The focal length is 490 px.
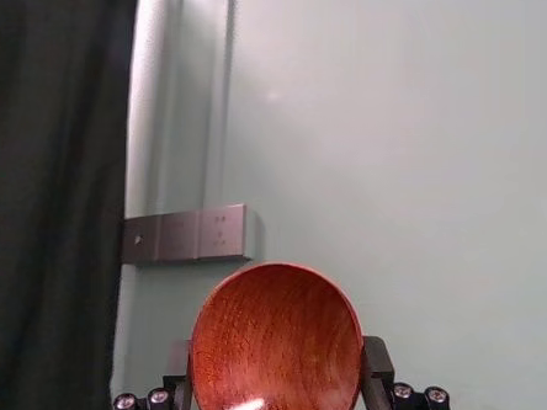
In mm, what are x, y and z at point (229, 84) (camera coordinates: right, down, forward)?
(-82, -226, 893)

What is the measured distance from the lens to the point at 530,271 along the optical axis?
0.63 metres

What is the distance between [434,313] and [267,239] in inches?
10.75

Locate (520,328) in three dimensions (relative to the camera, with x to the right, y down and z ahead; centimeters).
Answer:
(30.1, 15.0, 62.0)

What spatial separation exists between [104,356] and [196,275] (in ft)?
0.69

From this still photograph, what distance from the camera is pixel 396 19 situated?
0.78m

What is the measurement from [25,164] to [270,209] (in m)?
0.41

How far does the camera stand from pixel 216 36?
92.6 centimetres

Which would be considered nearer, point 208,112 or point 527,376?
point 527,376

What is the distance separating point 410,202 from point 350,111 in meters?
0.18

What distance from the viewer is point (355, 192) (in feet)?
2.46

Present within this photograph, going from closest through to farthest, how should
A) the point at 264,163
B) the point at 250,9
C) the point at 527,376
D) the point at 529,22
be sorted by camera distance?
the point at 527,376 < the point at 529,22 < the point at 264,163 < the point at 250,9

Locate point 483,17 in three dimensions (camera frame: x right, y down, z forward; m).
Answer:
(0.310, -0.277, 0.719)

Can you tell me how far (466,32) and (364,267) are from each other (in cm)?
38.1

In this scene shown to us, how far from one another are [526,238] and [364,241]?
20.9cm

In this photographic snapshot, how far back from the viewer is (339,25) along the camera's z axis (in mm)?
819

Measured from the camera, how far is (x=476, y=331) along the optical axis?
639mm

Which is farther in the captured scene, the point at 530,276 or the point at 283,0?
the point at 283,0

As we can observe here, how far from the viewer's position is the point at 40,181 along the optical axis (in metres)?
0.78

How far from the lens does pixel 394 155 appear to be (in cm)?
73.3

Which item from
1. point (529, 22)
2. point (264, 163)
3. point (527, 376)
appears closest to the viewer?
point (527, 376)

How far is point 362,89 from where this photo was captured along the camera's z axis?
778 mm

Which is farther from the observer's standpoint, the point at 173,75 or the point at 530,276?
the point at 173,75
